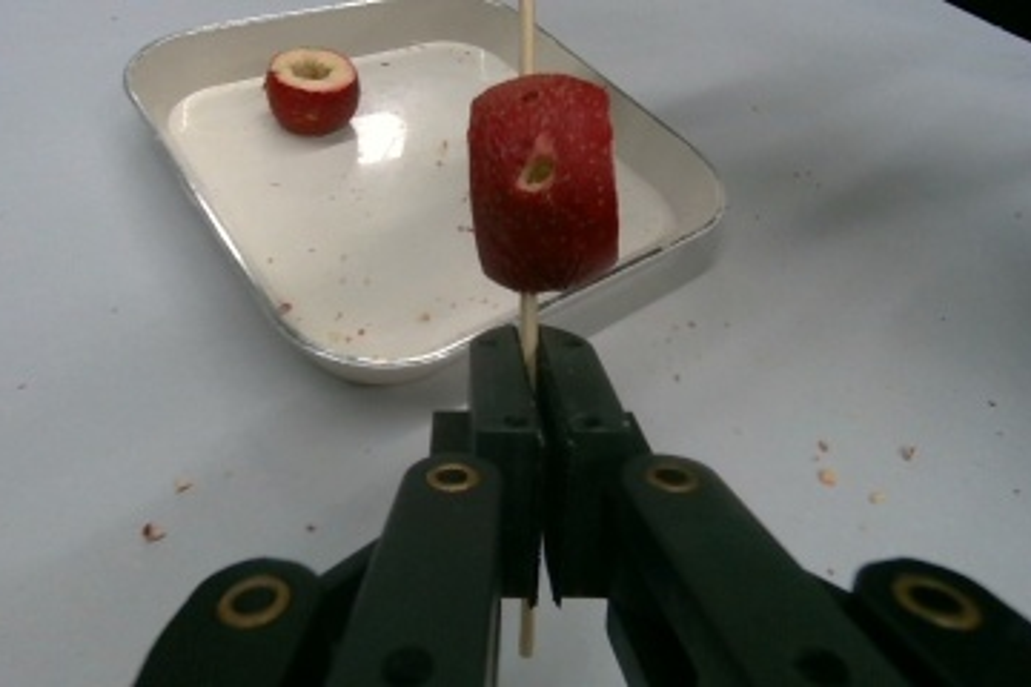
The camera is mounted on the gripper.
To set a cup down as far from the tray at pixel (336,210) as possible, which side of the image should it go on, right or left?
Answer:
Right
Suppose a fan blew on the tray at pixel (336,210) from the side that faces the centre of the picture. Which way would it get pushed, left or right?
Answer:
Left
